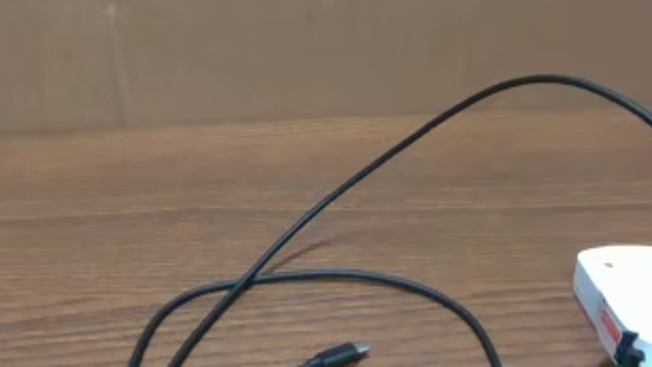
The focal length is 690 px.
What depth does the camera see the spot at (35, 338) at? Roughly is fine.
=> Approximately 382mm.
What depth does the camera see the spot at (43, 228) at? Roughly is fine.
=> Approximately 485mm.
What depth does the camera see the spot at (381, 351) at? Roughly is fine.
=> Approximately 370mm.
